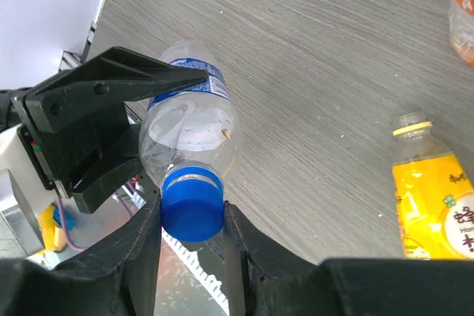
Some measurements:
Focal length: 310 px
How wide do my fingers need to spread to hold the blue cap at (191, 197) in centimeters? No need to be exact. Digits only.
3
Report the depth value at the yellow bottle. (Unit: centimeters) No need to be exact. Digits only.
25
